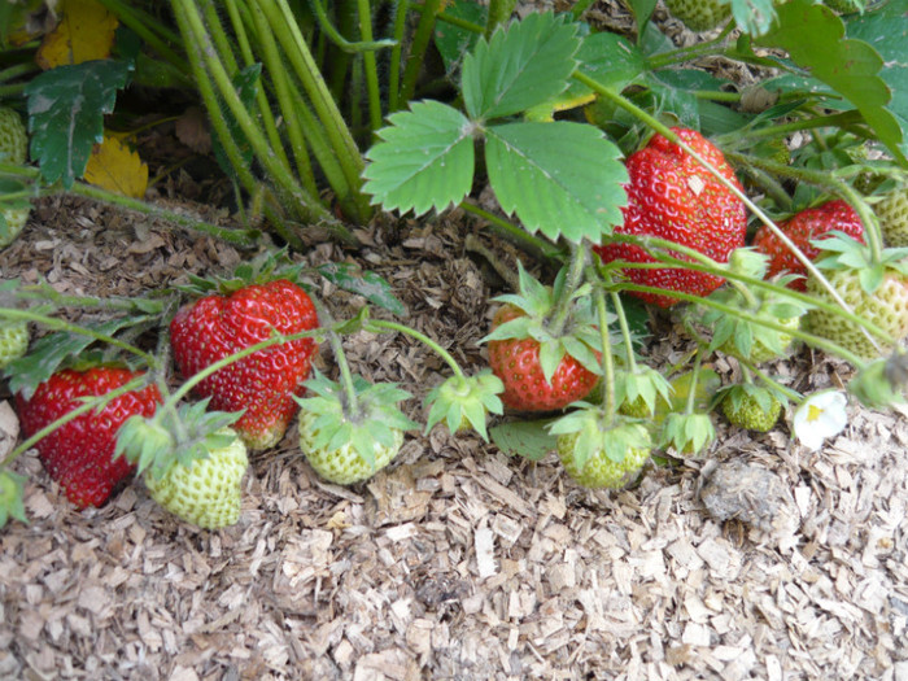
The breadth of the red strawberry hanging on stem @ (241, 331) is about 3.5 cm.
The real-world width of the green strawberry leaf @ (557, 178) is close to 2.7 cm.
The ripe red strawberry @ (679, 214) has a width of 3.1 cm.
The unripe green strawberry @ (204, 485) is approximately 2.2 cm in width.
